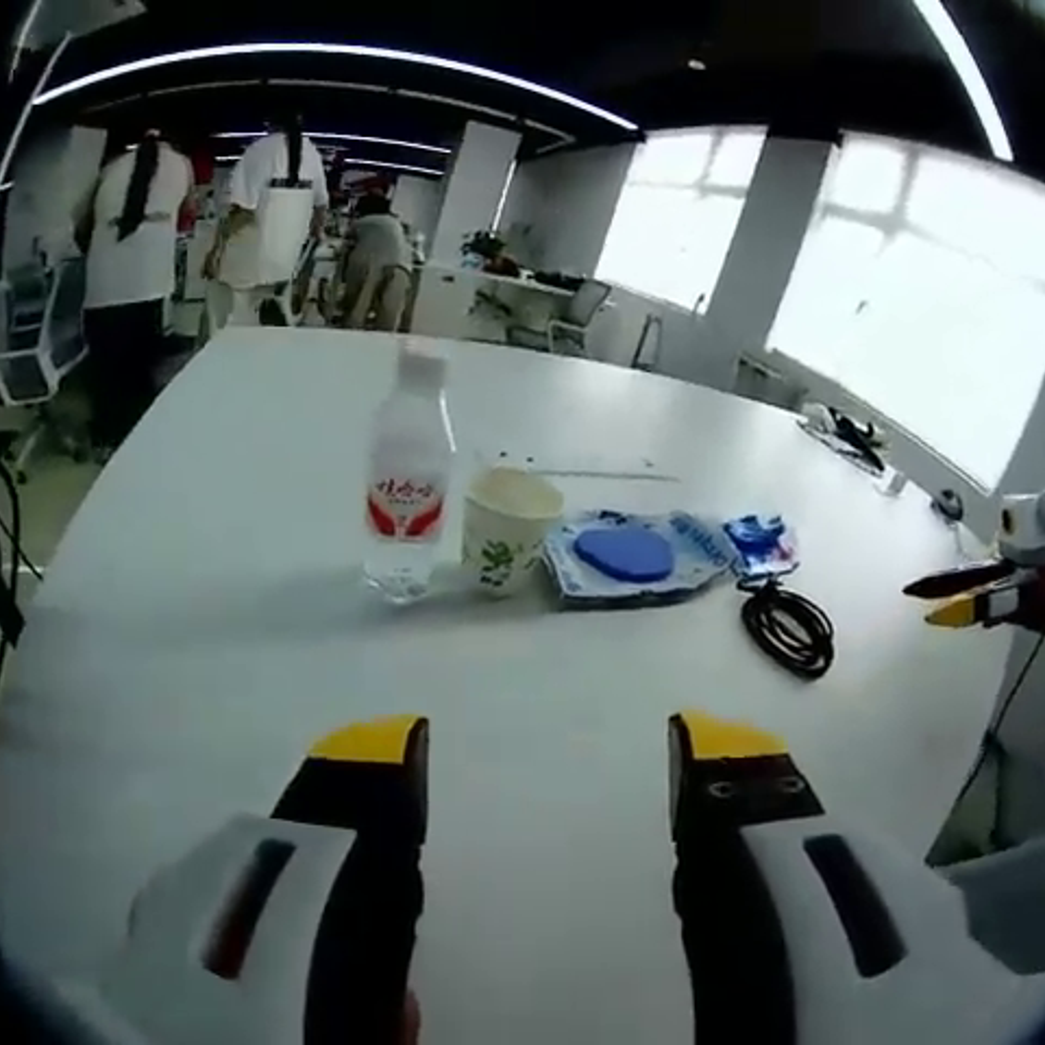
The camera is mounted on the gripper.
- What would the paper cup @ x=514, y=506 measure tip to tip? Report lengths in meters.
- 0.093 m.
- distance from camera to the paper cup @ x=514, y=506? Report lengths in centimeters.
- 33.1 cm.
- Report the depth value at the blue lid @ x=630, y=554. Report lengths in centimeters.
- 42.7 cm.
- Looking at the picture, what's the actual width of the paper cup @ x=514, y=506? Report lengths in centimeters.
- 5.9 cm.
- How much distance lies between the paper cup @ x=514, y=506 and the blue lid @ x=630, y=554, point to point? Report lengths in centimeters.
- 14.6 cm.
